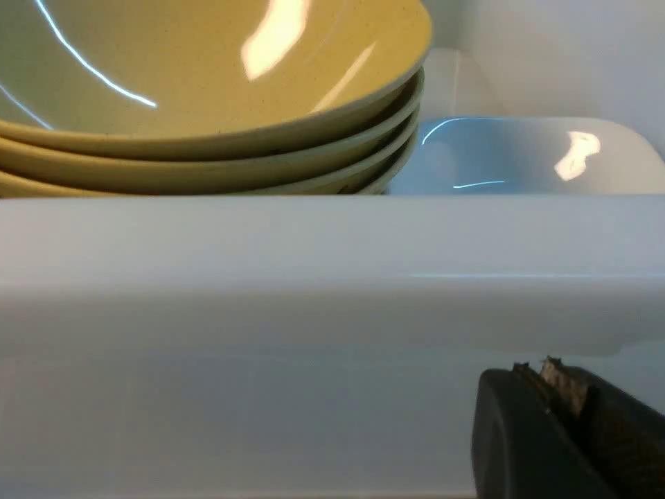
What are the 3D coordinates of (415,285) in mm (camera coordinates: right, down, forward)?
(15, 7, 116)

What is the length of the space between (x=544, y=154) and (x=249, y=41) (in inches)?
6.26

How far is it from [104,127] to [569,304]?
231 mm

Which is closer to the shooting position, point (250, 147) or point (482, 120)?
point (250, 147)

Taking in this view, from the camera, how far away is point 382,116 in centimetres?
23.9

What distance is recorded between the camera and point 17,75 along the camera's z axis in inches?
10.58

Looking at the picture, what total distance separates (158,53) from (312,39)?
3.09 inches

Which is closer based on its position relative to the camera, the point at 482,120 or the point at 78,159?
the point at 78,159

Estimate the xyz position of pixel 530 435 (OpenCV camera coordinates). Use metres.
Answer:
(0.029, 0.027, 0.093)

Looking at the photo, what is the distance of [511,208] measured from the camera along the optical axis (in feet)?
0.417

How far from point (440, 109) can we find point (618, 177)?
22.6 centimetres

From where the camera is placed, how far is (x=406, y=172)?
28.9cm

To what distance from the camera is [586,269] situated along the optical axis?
4.70 inches

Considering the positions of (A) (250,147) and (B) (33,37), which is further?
(B) (33,37)

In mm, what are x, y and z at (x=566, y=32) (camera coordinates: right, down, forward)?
(147, -137, 407)

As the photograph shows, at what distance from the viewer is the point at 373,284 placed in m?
0.116

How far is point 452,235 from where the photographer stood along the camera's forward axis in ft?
0.401

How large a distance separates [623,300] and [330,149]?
0.123 meters

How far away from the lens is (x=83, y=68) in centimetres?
29.8

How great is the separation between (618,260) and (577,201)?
0.017m

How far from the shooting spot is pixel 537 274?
0.389 feet
